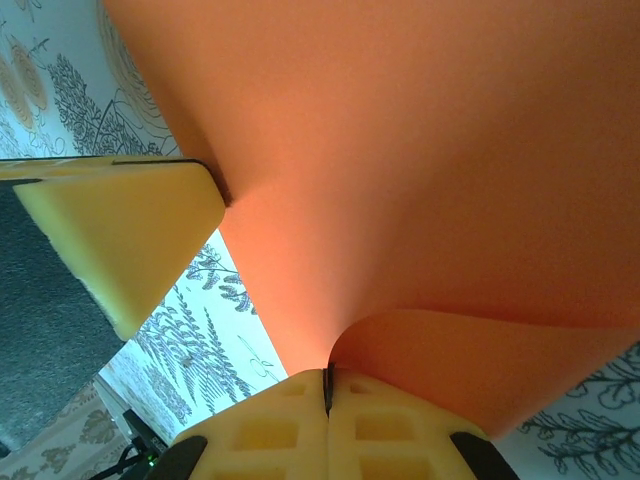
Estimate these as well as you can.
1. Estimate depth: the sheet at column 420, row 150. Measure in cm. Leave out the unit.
5.9
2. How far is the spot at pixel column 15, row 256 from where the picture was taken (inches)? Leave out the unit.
2.7
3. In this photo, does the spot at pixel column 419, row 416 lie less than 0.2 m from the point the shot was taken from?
Yep.
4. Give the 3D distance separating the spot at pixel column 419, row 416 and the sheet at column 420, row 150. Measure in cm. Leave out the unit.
4.5
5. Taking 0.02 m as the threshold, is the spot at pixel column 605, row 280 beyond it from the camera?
Yep.
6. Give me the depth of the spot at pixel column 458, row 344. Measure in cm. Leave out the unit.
6.8
